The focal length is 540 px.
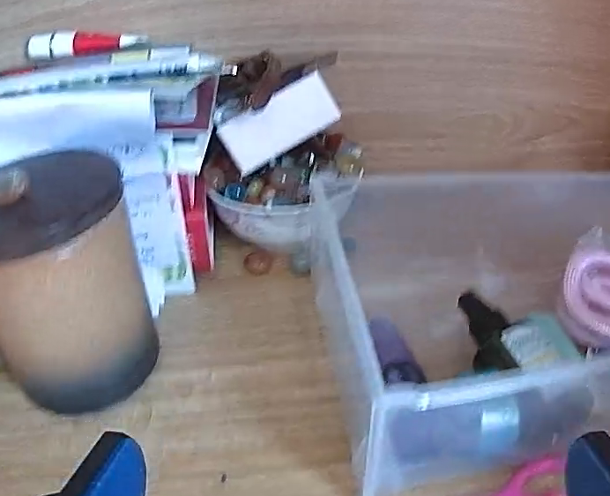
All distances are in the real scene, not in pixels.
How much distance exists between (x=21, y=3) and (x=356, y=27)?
248 millimetres

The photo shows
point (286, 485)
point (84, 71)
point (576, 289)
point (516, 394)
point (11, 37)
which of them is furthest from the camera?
point (11, 37)

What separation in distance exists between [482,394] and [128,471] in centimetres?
13.0

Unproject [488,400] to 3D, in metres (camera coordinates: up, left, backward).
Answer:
(-0.056, -0.067, -0.186)

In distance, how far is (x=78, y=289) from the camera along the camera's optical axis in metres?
0.223

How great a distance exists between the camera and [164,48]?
14.30 inches

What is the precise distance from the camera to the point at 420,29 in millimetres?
382

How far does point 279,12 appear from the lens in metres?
0.364

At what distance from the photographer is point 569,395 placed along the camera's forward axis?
0.196 meters

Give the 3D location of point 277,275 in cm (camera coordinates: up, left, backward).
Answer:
(-1.8, 1.9, -36.2)

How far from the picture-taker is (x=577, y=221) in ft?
1.122

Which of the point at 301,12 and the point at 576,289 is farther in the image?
the point at 301,12

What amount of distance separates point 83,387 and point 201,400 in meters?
0.063

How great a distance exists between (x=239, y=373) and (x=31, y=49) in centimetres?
26.9

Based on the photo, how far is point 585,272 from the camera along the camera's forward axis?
0.314 meters

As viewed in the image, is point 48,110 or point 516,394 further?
point 48,110

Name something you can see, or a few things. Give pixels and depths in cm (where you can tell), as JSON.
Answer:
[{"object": "bench", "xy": [214, 424], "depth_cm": 26.1}, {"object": "clear bin", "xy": [532, 397]}]

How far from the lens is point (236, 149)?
0.332 meters
